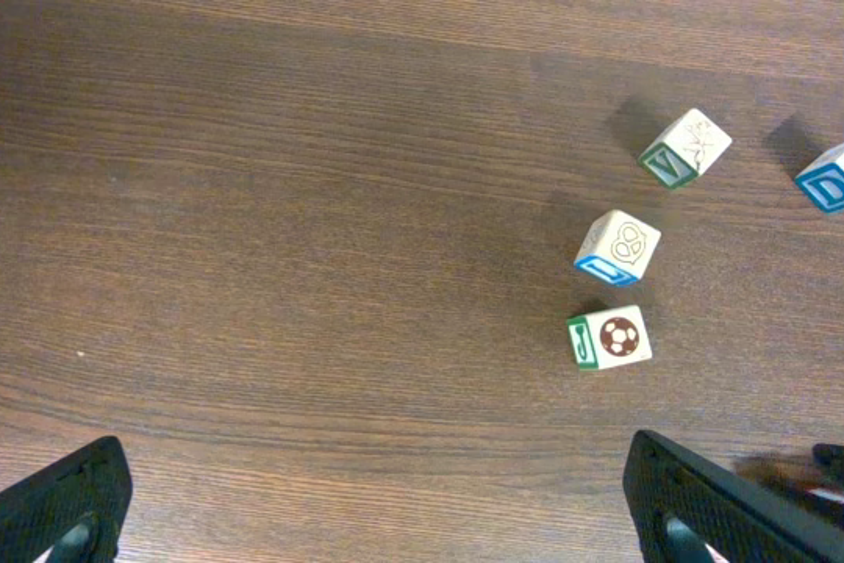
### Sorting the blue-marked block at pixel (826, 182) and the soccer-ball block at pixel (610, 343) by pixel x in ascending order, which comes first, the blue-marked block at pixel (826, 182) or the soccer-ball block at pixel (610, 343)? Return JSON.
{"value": "the soccer-ball block"}

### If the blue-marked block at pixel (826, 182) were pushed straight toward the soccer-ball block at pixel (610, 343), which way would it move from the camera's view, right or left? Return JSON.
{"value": "left"}

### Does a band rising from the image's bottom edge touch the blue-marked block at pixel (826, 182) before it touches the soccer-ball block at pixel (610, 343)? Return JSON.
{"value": "no"}

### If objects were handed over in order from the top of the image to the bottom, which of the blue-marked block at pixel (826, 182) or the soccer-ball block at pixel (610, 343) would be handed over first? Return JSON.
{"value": "the blue-marked block"}

